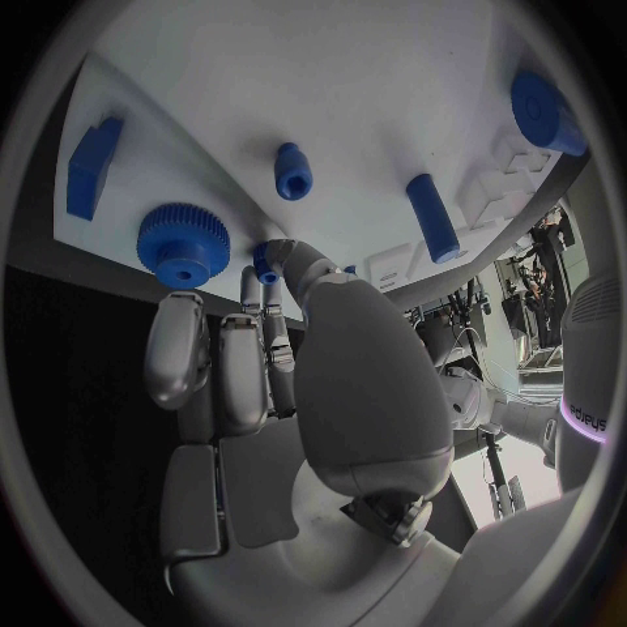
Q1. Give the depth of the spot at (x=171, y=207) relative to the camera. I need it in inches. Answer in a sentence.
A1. The spot at (x=171, y=207) has a depth from the camera of 2.7 inches.

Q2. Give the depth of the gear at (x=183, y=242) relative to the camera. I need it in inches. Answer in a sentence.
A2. The gear at (x=183, y=242) has a depth from the camera of 3.1 inches.

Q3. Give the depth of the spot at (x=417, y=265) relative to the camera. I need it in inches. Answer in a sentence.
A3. The spot at (x=417, y=265) has a depth from the camera of 8.1 inches.

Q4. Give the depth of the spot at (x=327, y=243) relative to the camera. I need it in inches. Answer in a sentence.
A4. The spot at (x=327, y=243) has a depth from the camera of 5.0 inches.

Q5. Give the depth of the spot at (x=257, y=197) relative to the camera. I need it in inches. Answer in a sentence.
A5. The spot at (x=257, y=197) has a depth from the camera of 2.8 inches.

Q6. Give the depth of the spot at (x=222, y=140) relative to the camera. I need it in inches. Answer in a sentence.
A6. The spot at (x=222, y=140) has a depth from the camera of 1.7 inches.

